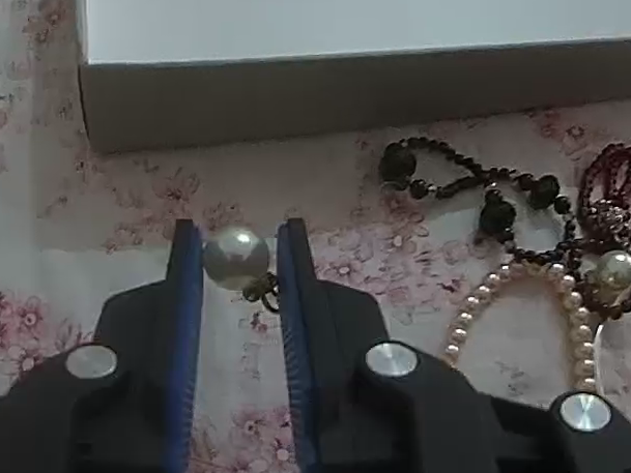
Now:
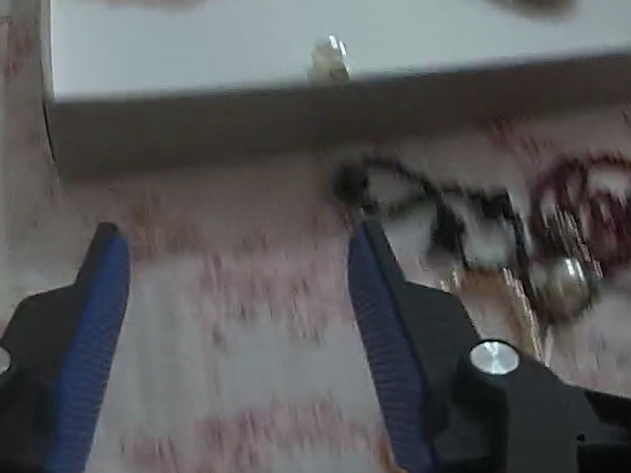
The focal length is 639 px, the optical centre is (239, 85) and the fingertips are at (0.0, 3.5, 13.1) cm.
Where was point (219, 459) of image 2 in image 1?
[255, 454]
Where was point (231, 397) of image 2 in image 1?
[271, 388]
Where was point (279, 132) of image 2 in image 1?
[321, 110]
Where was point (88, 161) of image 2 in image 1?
[123, 134]
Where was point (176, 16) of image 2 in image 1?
out of view
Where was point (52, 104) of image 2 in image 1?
[87, 72]
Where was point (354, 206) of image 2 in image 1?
[401, 189]
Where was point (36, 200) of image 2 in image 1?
[65, 172]
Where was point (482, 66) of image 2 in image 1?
[527, 49]
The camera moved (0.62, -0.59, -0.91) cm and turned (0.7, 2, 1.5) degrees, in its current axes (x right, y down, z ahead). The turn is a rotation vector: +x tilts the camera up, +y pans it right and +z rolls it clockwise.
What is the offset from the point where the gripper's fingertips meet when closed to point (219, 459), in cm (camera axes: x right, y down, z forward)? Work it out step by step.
Same point in image 1: (255, 454)
Lens distortion: too large to triangulate
Depth ≈ 13.3 cm
Right of the camera ≈ -0.5 cm
Down from the camera ≈ 8.9 cm
Offset = (right, down, depth) − fingertips = (-0.5, 8.9, 13.3) − (0.0, 3.5, 13.1) = (-0.5, 5.4, 0.2) cm
Is that point where the fingertips would close? no
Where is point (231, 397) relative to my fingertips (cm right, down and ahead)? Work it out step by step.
Same point in image 1: (271, 388)
Lens distortion: too large to triangulate
Depth ≈ 14.6 cm
Right of the camera ≈ -0.2 cm
Down from the camera ≈ 7.8 cm
Offset = (right, down, depth) − fingertips = (-0.2, 7.8, 14.6) − (0.0, 3.5, 13.1) = (-0.2, 4.3, 1.5) cm
Is that point where the fingertips would close? no
